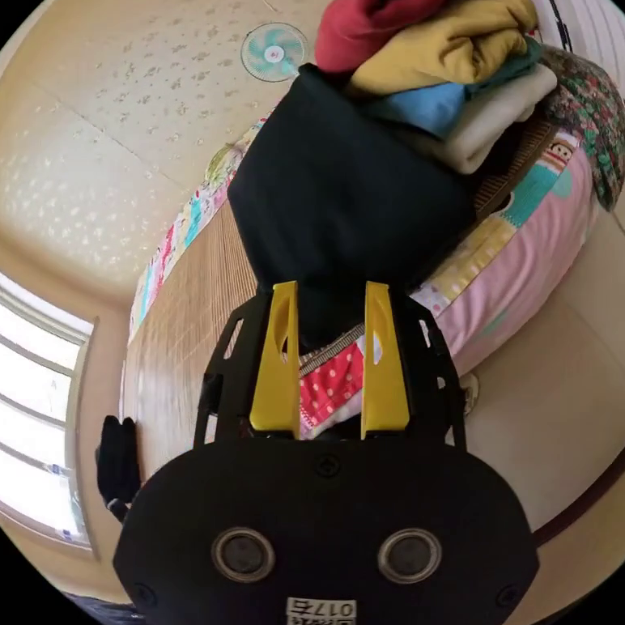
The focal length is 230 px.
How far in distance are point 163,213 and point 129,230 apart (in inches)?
13.00

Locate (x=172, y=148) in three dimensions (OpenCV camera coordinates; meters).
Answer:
(-0.968, -1.057, 1.104)

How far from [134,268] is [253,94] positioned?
1.628 m

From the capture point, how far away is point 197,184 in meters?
1.351

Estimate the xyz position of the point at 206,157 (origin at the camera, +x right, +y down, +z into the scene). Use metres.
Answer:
(-0.750, -1.038, 1.241)

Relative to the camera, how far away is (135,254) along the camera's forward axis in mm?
1508

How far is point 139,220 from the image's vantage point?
1.349m

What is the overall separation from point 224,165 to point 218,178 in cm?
8.2

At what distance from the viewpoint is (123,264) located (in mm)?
1512

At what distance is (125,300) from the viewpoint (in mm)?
1723

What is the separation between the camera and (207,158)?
49.03 inches

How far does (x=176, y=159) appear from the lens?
3.821 ft

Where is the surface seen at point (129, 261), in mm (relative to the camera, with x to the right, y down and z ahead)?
(-1531, -385, 1520)

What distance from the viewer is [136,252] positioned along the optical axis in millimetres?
1502

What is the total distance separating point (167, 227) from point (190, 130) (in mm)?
734

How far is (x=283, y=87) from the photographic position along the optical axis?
103.3 centimetres
